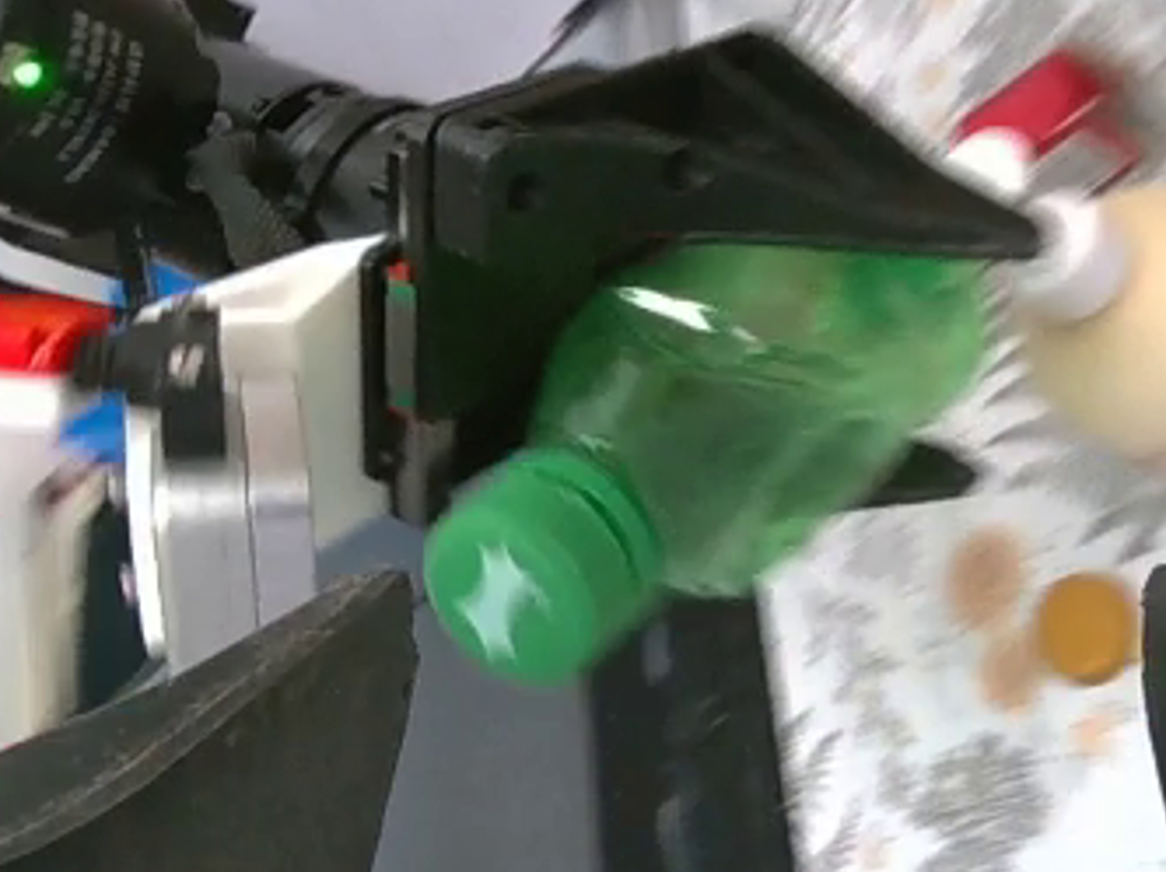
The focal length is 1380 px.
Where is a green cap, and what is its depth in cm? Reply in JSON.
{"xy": [544, 565], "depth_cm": 19.5}
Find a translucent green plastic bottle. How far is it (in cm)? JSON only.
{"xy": [730, 397], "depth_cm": 23.2}
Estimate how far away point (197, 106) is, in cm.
27.4
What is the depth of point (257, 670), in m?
0.109
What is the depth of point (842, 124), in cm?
28.9
